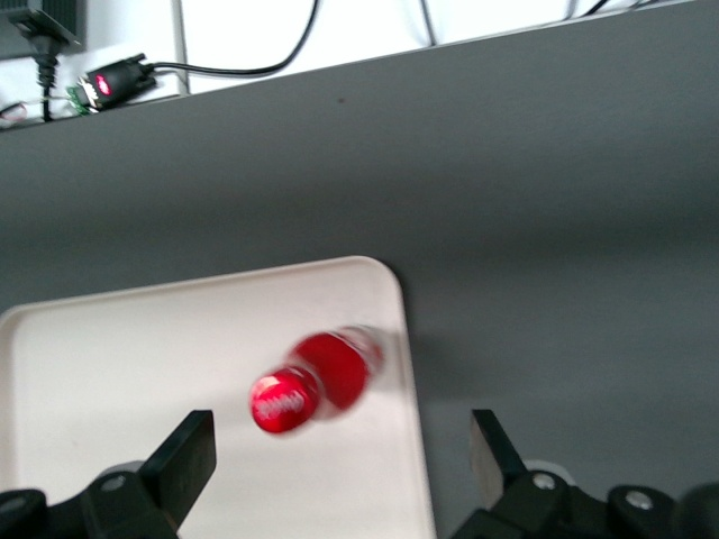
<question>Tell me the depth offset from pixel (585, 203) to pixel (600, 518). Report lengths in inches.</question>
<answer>Around -10.3 inches</answer>
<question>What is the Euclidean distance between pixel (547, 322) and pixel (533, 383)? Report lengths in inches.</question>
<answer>Around 2.0 inches</answer>
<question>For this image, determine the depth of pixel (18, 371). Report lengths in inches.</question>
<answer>Around 15.5 inches</answer>
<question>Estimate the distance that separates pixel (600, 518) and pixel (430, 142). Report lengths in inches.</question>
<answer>Around 12.8 inches</answer>
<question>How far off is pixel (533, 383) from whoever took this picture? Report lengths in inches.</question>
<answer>Around 13.5 inches</answer>
